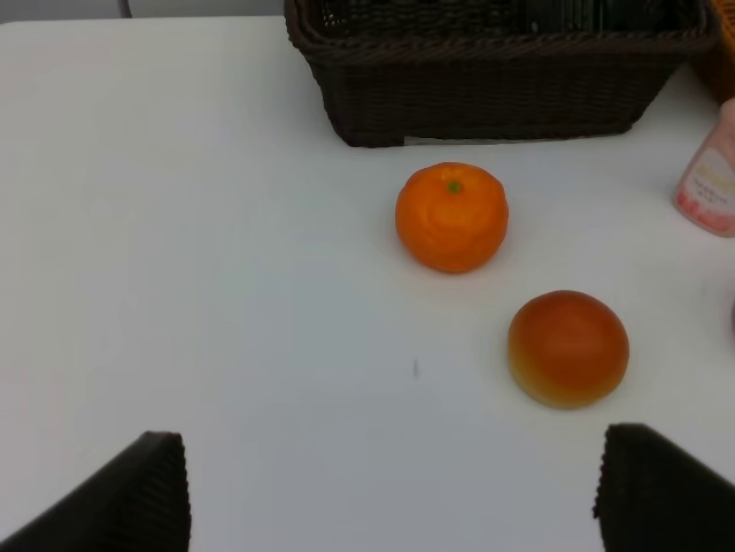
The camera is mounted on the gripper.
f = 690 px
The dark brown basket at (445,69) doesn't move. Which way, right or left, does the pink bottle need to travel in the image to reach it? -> left
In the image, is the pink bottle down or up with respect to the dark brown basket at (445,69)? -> down
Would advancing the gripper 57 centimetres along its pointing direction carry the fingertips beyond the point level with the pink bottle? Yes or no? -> Yes
